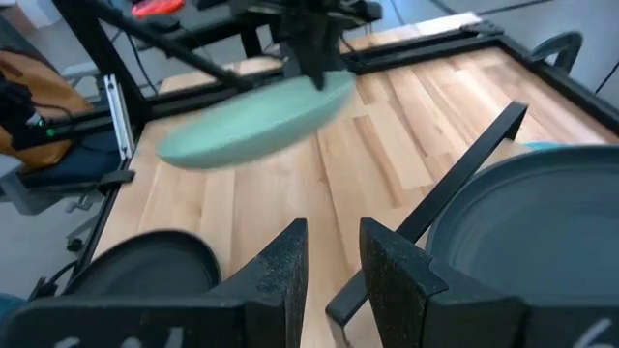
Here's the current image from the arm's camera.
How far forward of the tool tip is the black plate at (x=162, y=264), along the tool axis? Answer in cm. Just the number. 22.6
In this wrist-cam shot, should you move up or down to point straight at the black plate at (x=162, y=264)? down
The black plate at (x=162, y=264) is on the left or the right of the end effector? left
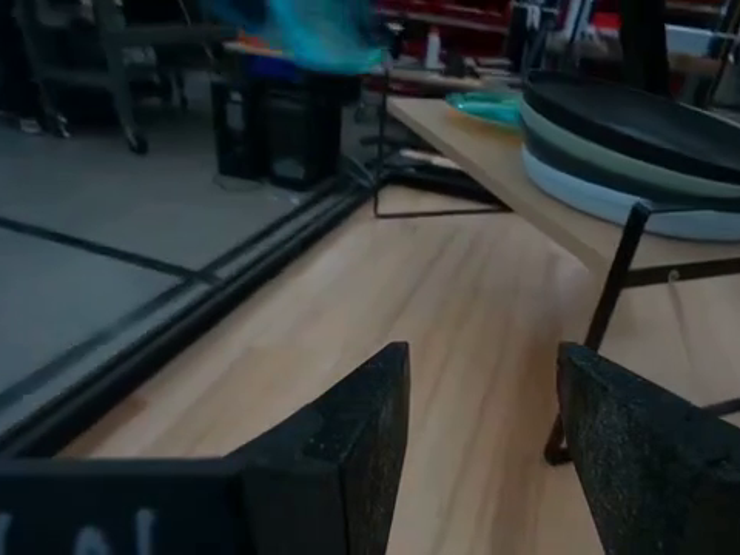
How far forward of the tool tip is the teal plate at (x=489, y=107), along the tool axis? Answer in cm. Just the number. 42.6
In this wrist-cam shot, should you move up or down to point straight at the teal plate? up
